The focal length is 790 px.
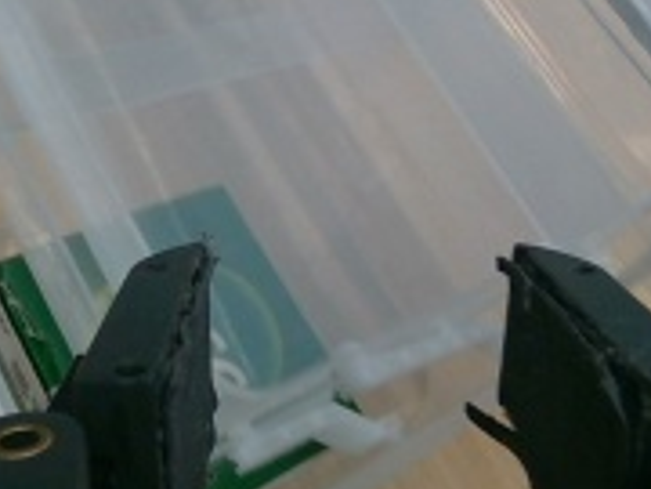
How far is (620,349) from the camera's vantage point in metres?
0.077

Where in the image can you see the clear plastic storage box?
[287,150]

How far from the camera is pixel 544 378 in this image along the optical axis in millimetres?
90

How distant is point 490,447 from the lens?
1.088 feet

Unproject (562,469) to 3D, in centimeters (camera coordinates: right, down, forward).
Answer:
(2.5, 2.4, 8.5)

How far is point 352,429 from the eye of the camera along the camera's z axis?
213 millimetres

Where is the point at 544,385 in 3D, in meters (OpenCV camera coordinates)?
(0.025, 0.016, 0.090)

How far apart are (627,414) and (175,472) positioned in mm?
43

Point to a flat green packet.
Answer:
(240, 302)

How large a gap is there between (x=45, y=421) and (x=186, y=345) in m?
0.018

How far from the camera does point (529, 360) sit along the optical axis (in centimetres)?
9.4

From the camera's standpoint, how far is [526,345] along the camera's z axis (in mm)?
95

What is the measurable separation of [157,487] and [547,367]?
45mm

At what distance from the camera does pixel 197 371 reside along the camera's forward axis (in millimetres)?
88

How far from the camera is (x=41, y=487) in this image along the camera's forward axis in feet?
0.200
